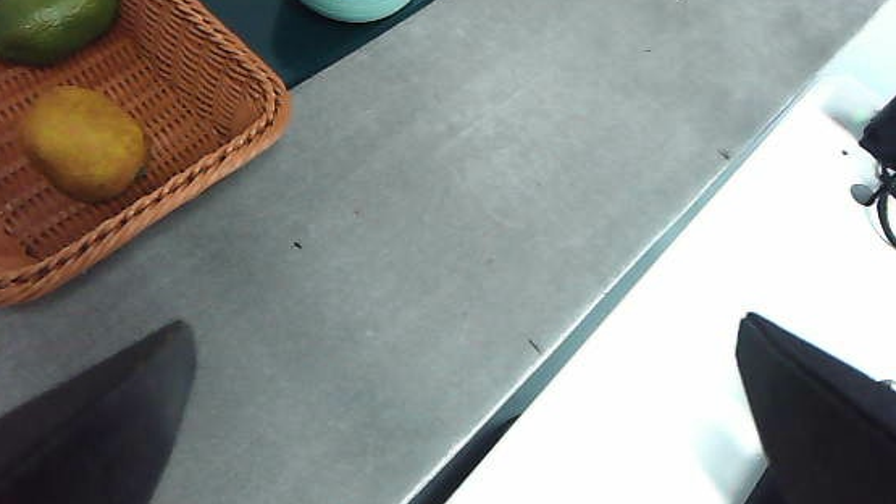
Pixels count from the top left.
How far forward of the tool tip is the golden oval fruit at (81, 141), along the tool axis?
27.8 cm
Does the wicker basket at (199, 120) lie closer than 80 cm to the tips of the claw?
yes
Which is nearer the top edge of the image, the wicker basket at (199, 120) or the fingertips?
the wicker basket at (199, 120)
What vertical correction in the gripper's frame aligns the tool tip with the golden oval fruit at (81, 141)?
6.1 cm down
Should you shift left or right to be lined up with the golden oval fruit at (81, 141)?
left
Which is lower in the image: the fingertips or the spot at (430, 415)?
the spot at (430, 415)
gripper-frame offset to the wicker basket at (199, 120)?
17.6 cm to the left, 7.1 cm down and 34.9 cm forward
